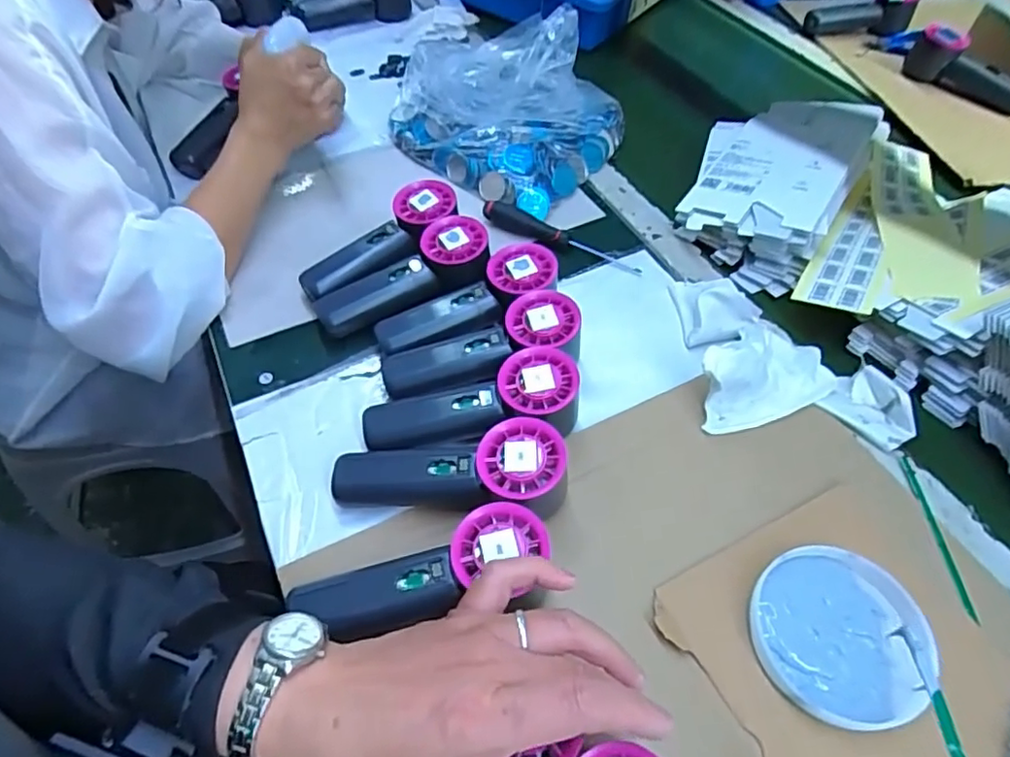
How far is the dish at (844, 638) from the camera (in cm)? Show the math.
Opposite edges: (750, 639), (935, 639)
Real size parallel to the image plane: about 11.0 cm
Apparent size = 935 - 750 = 185 px
Focal length: about 610 px
Depth = focal length * real size / apparent size = 610 * 11.0 / 185 = 36.3 cm
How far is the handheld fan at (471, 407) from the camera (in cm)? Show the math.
Opposite edges: (362, 415), (578, 398)
Real size parallel to the image plane: about 15.6 cm
Apparent size = sqrt((578 - 362)^2 + (415 - 398)^2) = 217 px
Depth = focal length * real size / apparent size = 610 * 15.6 / 217 = 43.9 cm
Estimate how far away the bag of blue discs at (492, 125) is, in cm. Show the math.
Opposite edges: (389, 116), (623, 116)
Real size parallel to the image plane: about 26.0 cm
Apparent size = 623 - 389 = 234 px
Depth = focal length * real size / apparent size = 610 * 26.0 / 234 = 67.8 cm
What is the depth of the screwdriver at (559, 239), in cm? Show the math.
Opposite edges: (483, 207), (642, 274)
Real size parallel to the image plane: about 16.6 cm
Apparent size = sqrt((642 - 483)^2 + (274 - 207)^2) = 173 px
Depth = focal length * real size / apparent size = 610 * 16.6 / 173 = 58.5 cm
